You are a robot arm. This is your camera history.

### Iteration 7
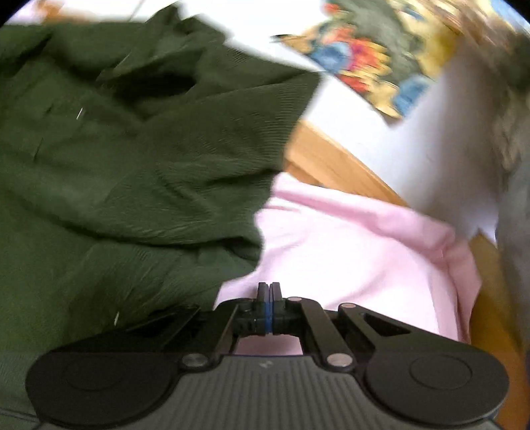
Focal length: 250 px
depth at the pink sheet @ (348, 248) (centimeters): 22
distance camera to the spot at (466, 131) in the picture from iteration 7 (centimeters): 34

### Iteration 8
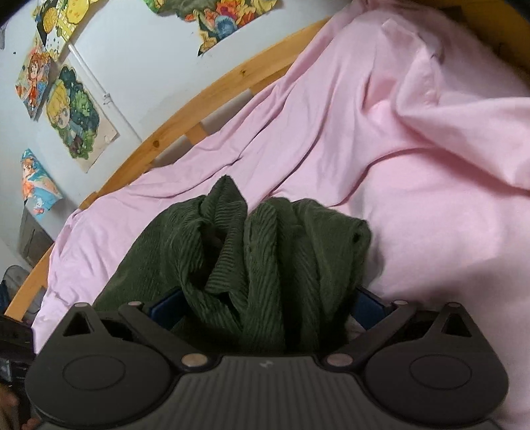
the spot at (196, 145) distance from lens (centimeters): 58
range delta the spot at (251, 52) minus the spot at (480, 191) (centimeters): 39
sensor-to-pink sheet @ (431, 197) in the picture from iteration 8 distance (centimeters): 13
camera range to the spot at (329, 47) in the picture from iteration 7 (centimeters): 35
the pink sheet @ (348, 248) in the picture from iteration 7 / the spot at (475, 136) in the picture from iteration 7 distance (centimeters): 40
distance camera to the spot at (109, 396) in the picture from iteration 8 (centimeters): 4
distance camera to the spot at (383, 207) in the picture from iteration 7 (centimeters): 30
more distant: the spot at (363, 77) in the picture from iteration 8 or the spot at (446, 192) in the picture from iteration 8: spot at (363, 77) in the picture from iteration 8
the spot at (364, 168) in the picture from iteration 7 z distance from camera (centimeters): 33
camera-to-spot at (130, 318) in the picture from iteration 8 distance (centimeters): 7
